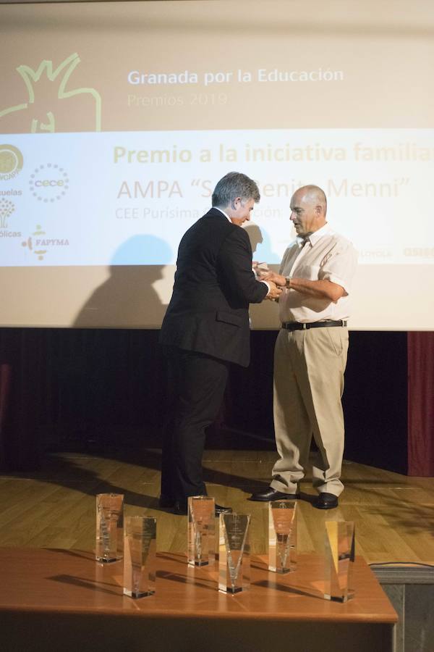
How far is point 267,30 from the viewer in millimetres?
3709

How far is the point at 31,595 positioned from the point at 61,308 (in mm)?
2478

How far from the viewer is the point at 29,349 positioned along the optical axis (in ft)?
14.8

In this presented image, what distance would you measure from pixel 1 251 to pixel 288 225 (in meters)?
1.42

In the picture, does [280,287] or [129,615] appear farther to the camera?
[280,287]

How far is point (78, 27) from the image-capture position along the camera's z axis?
149 inches

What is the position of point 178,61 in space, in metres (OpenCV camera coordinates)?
(-0.19, -1.29, 3.77)

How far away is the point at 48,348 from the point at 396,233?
3935 millimetres

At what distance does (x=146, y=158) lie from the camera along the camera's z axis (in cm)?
376

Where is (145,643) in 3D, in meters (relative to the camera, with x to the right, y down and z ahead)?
(-0.14, 0.61, 1.49)

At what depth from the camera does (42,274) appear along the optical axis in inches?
150

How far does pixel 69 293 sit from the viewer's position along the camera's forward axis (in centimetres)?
380

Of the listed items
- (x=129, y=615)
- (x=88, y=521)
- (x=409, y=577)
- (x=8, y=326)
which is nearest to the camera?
(x=129, y=615)

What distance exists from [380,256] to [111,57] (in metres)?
1.63

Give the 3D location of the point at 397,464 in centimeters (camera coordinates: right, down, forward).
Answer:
(110, 85, 472)

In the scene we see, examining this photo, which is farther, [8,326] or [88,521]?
[8,326]

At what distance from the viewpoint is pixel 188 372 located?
131 inches

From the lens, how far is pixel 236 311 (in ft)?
11.0

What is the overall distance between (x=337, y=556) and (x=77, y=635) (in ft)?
1.71

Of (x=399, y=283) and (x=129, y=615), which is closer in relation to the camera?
(x=129, y=615)

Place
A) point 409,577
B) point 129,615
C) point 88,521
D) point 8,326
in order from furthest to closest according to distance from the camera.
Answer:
point 8,326
point 88,521
point 409,577
point 129,615

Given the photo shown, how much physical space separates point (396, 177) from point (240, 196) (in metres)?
0.86

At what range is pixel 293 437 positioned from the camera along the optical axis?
11.9 ft
